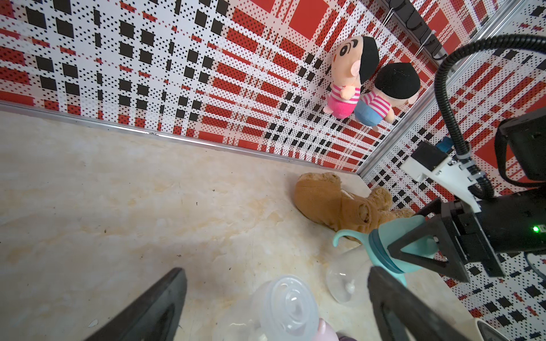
The estimated distance from the brown plush toy @ <334, 204> to the surface at <84, 110> is 56.3 cm.
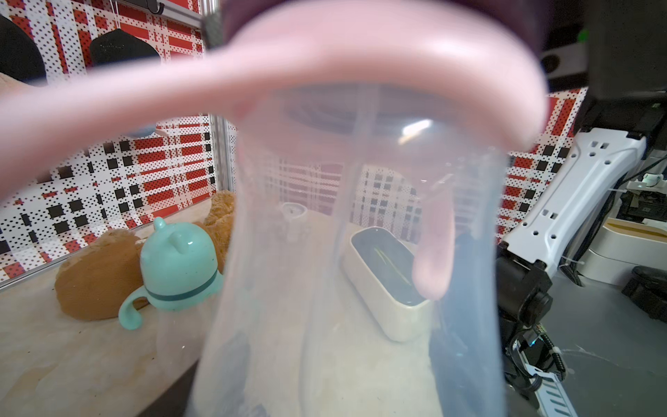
The estimated distance from the mint-capped bottle @ <178, 266> to the surface at <330, 372> is 22.7 cm.
